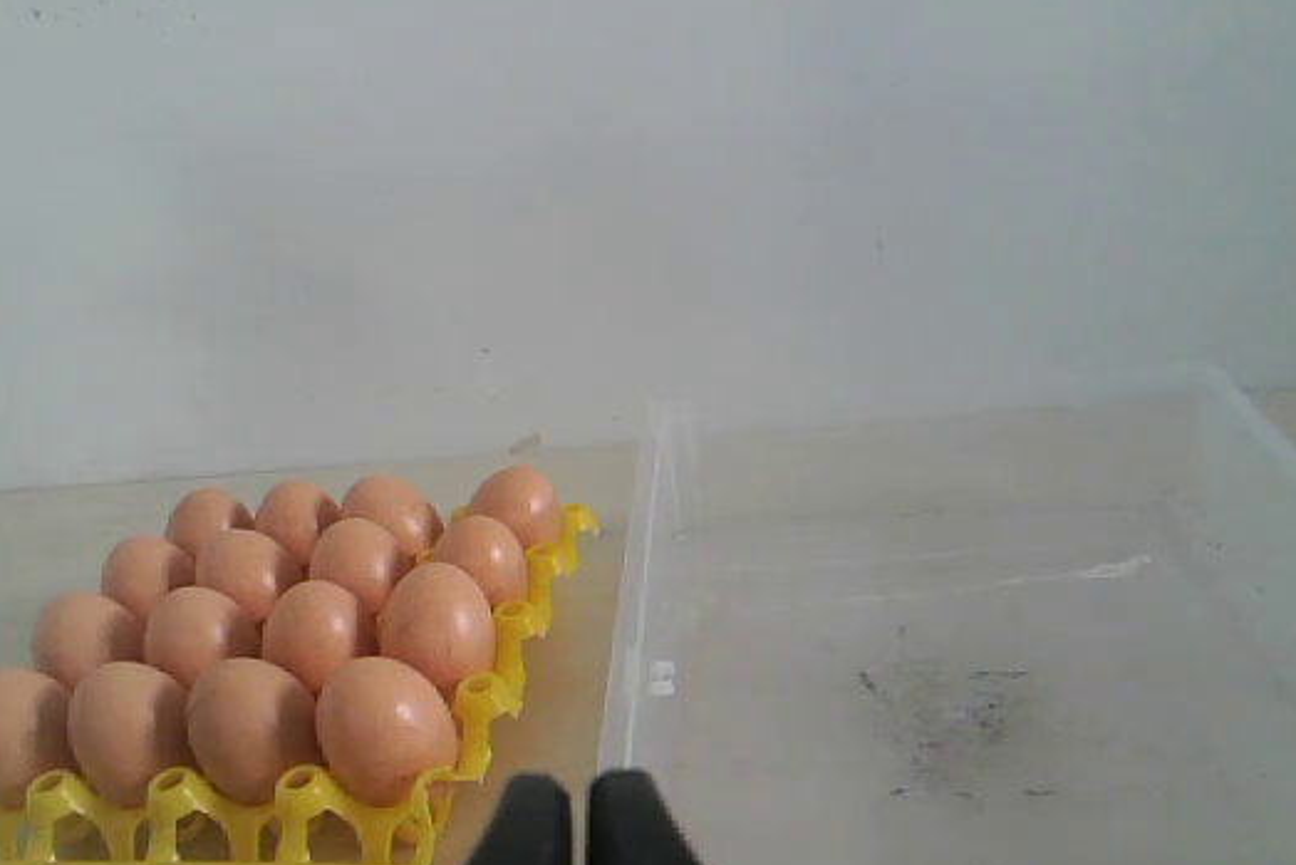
Q: Without touching the camera, which way should the yellow tray located at (100, 853) be moved sideways so that it's centred horizontally in the frame?
A: right
Q: width of the brown egg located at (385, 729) less than 8.9 cm? Answer yes or no.
A: yes
Q: Horizontal direction for moving the yellow tray located at (100, 853) to the brown egg? (left/right)
A: right
